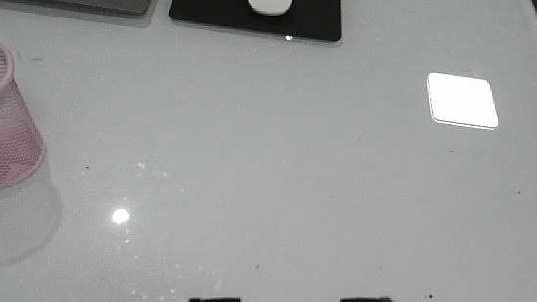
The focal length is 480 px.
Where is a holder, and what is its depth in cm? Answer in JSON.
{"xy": [1, 116], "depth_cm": 37.0}
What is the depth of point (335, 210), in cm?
44.7
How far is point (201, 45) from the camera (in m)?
0.551
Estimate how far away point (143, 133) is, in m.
0.471
